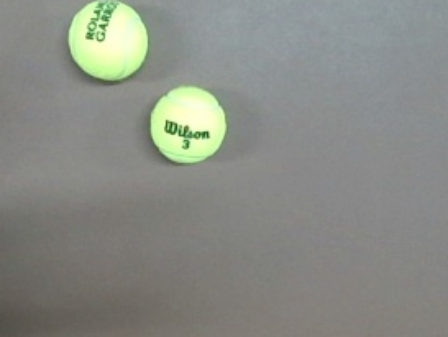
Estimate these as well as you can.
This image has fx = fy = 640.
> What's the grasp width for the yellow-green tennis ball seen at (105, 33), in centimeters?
about 6.5 centimeters
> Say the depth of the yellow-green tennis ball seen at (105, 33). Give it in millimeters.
about 523 millimeters
